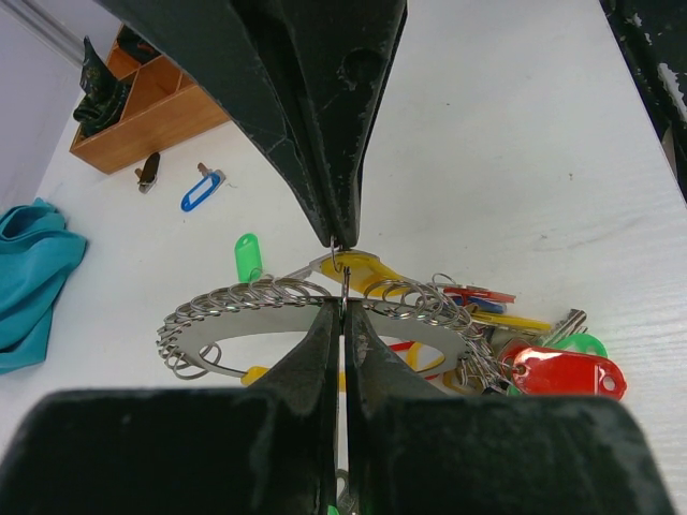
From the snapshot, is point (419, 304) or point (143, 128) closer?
point (419, 304)

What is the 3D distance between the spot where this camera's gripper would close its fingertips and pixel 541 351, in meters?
0.10

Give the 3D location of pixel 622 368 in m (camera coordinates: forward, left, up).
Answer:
(0.185, -0.121, -0.050)

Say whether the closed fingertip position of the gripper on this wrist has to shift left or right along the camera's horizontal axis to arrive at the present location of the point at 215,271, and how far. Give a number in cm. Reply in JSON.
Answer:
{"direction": "left", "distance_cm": 10.7}

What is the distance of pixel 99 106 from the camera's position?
1.471ft

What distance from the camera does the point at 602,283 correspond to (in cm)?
20.3

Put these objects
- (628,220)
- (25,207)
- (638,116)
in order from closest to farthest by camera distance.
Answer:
1. (628,220)
2. (638,116)
3. (25,207)

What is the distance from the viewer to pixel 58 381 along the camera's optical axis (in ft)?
1.25

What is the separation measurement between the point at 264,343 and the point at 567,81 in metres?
0.26

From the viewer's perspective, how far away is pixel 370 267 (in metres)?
0.15

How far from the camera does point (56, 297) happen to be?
0.44m

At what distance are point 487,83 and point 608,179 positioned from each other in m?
0.11

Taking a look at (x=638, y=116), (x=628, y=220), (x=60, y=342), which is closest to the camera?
(x=628, y=220)

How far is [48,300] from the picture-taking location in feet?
1.40

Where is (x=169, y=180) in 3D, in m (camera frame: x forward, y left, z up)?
(0.435, 0.189, 0.079)

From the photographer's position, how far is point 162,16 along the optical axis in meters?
0.06

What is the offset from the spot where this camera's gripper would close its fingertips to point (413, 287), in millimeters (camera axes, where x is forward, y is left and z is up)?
(8, -26, 8)

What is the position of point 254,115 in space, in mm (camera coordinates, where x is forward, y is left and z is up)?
(87, 20, 29)

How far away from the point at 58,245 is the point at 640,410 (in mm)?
497

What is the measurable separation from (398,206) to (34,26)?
74.1 centimetres

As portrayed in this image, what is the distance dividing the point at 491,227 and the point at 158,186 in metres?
0.35

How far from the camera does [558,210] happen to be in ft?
0.75

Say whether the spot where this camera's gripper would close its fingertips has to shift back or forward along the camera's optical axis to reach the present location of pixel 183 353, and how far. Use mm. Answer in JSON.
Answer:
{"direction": "forward", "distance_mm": 24}

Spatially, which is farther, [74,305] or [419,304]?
[74,305]

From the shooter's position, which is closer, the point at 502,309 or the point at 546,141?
the point at 502,309

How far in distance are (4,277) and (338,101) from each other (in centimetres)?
50.2

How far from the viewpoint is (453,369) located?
19.4cm
